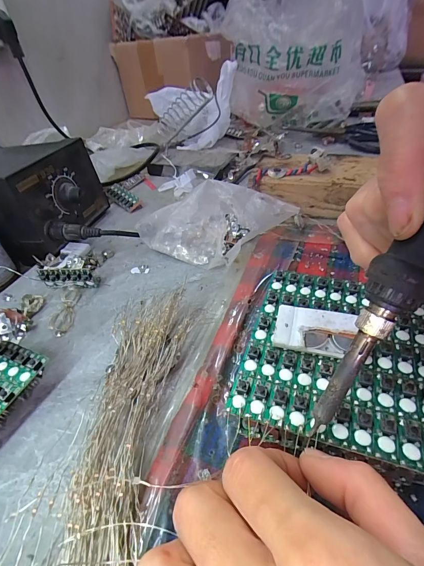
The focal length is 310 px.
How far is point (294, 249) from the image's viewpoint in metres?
0.294

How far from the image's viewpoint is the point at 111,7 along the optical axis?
621 millimetres

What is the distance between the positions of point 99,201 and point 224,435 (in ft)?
1.002

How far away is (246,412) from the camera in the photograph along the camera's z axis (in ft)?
0.480

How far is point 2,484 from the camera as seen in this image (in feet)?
0.522

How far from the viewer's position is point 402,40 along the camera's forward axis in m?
1.139

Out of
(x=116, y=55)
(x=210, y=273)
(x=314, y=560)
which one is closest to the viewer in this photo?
(x=314, y=560)

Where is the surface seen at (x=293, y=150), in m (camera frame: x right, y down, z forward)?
(0.138, -0.220, 0.532)

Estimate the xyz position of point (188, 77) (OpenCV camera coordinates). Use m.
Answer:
(-0.049, -0.439, 0.697)

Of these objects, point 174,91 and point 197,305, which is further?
point 174,91

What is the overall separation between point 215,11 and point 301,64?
0.347m

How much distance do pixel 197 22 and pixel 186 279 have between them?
676 mm

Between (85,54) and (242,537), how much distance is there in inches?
30.82

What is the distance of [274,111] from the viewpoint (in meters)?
0.543

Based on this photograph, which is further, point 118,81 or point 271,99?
point 118,81

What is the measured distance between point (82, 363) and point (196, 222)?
6.27 inches

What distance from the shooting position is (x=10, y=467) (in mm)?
166

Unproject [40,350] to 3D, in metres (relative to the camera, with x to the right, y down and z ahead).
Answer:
(-0.124, 0.050, 0.228)

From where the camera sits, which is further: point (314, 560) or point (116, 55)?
point (116, 55)

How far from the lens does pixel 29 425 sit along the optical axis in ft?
0.600

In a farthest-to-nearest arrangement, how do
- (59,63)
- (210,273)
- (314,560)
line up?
(59,63), (210,273), (314,560)

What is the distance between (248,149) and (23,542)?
20.57 inches

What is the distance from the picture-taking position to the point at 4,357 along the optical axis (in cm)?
19.8
